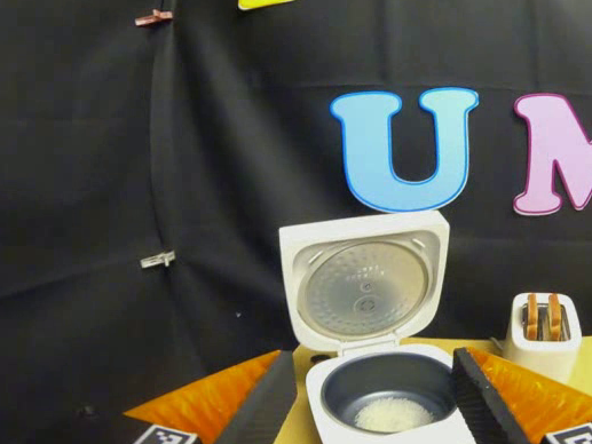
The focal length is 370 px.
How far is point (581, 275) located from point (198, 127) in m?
1.025

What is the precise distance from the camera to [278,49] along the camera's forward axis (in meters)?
0.797

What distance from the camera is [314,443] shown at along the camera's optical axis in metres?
0.517

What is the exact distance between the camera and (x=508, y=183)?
0.689 meters

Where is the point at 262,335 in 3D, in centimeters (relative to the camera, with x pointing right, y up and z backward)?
(-10.8, -37.5, -102.3)

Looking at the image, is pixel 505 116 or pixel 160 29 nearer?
pixel 505 116

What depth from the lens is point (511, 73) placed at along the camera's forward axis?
627 mm

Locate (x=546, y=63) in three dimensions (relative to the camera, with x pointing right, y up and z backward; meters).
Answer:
(0.524, 0.387, -0.579)

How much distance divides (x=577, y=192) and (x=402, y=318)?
1.662 feet

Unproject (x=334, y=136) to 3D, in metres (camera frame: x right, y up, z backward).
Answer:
(0.085, 0.219, -0.806)

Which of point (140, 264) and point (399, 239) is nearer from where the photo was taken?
point (399, 239)

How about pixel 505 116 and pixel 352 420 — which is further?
pixel 505 116

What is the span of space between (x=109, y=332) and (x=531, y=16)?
51.76 inches

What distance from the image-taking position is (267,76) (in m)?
0.823

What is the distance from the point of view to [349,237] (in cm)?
45.8

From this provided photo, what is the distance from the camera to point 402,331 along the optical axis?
561 millimetres

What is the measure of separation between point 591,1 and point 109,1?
1205mm

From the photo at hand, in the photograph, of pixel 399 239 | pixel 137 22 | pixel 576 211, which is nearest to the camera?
pixel 399 239

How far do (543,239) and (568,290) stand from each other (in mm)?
152

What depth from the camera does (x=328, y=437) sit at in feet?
1.284

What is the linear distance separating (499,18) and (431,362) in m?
0.809

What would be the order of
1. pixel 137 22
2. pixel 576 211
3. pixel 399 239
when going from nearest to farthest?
pixel 399 239 → pixel 576 211 → pixel 137 22

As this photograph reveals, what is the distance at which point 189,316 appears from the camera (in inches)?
40.85
